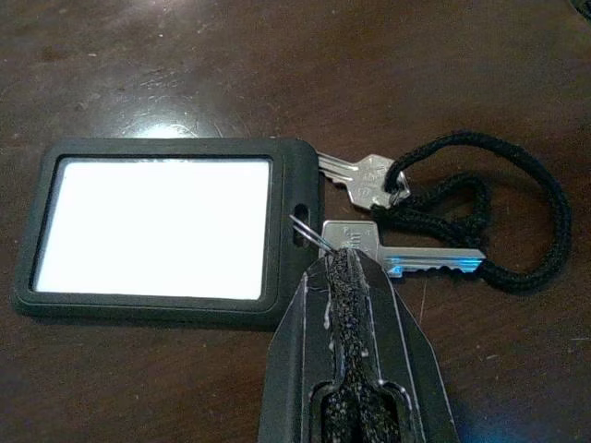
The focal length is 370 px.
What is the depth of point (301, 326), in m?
0.076
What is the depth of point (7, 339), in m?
0.124
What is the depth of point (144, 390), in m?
0.119
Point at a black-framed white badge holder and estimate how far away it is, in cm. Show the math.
Pixel: (159, 230)
Edge pixels: (29, 220), (294, 234)
Size in the image = sqrt((294 - 29)**2 + (234 - 220)**2) = 265 px
Physical size ~ 9.4 cm
Depth = focal length * physical size / size in the image = 370 * 9.4 / 265 = 13.1 cm
